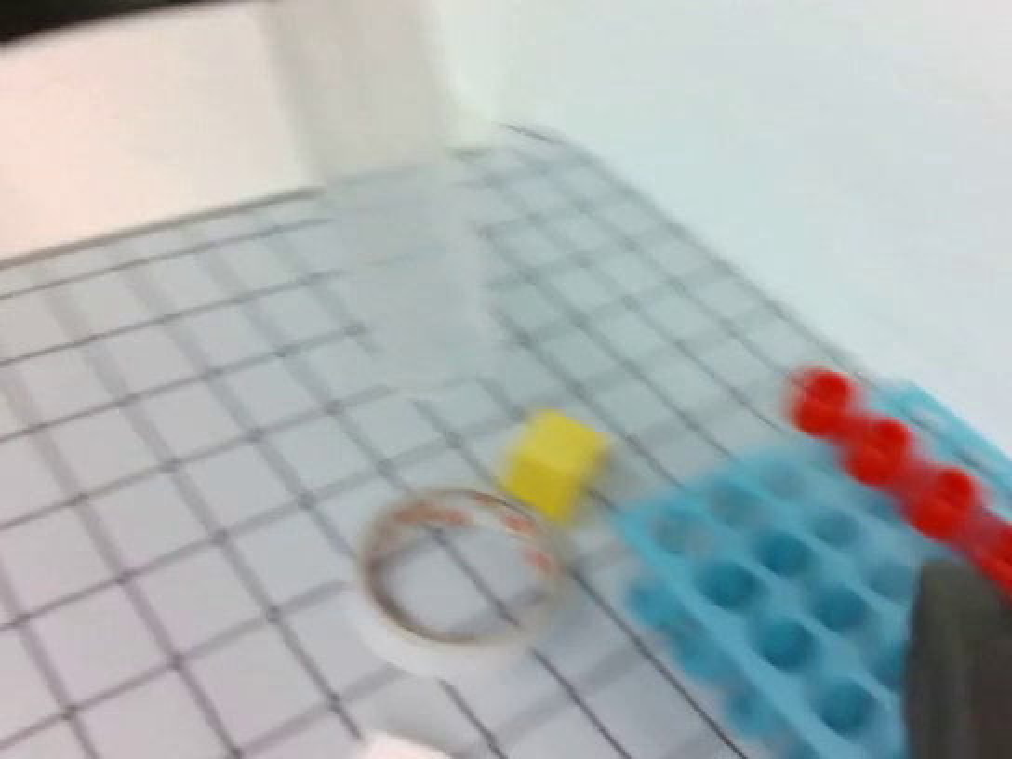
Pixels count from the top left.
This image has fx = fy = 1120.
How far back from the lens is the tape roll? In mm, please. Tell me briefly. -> 451 mm from the camera.
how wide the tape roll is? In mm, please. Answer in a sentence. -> I'd say 89 mm.
